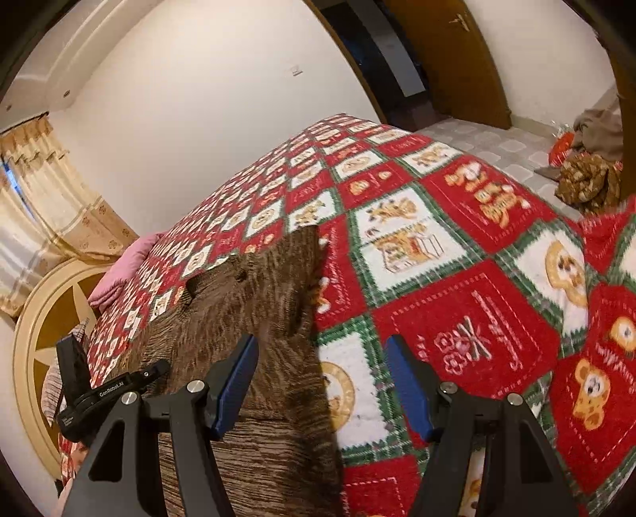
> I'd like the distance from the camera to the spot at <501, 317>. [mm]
111 mm
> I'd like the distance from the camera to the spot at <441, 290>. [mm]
147 mm
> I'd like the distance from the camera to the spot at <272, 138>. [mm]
1839 mm
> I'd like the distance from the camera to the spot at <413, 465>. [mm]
86 mm
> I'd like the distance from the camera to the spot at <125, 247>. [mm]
1569 mm
